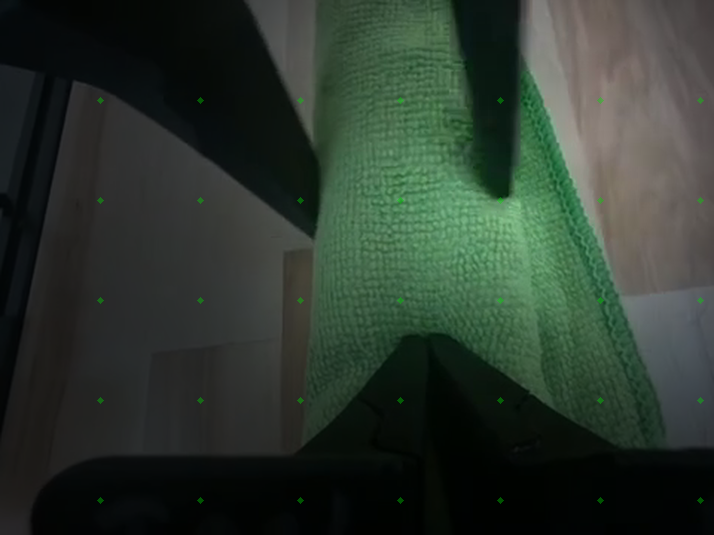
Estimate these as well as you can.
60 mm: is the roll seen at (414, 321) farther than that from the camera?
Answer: Yes.
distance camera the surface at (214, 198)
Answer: 155 mm.
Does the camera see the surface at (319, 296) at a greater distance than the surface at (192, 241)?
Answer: No.
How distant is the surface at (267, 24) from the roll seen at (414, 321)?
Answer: 131 mm.
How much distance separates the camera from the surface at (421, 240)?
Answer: 104 mm.
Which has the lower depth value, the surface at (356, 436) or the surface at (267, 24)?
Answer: The surface at (356, 436).
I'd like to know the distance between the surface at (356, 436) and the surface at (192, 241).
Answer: 107 mm.
